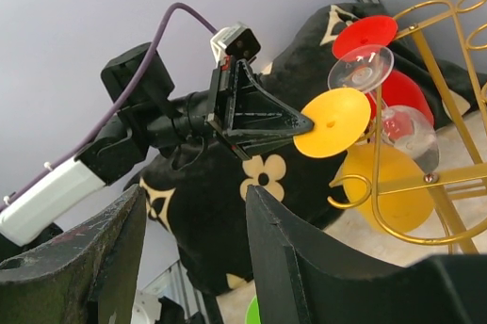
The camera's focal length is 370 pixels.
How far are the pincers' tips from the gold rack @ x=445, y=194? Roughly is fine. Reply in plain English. About 0.19 m from the gold rack.
